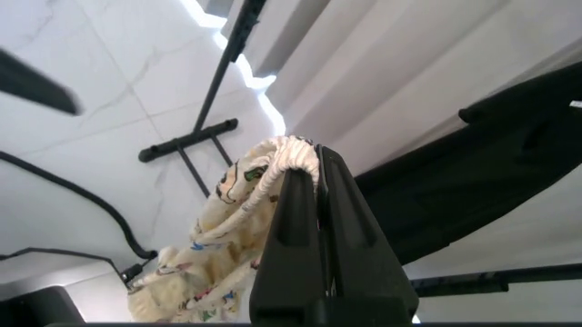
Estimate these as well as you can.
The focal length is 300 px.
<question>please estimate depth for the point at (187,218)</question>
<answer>approx. 100.3 centimeters</answer>
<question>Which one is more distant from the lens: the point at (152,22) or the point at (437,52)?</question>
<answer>the point at (152,22)</answer>
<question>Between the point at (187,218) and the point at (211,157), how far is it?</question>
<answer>approx. 24.9 centimeters</answer>
